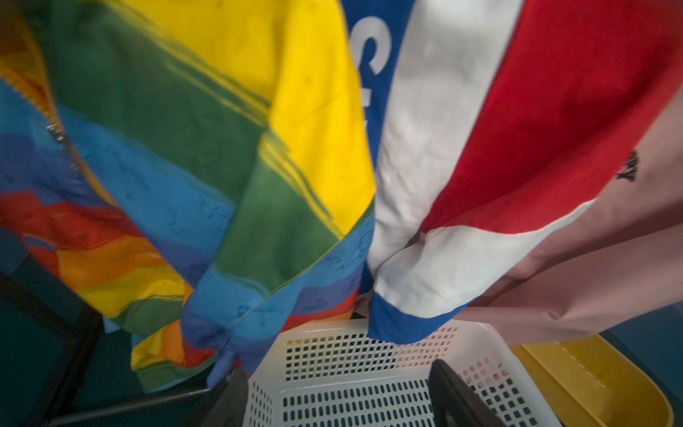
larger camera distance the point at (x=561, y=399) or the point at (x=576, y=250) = the point at (x=561, y=399)
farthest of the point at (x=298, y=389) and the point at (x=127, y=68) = the point at (x=298, y=389)
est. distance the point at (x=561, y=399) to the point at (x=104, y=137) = 56.1 cm
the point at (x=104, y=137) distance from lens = 11.5 cm
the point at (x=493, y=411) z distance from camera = 32.2 cm
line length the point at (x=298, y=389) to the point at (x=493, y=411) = 26.5 cm
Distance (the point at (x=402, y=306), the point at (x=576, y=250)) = 20.7 cm
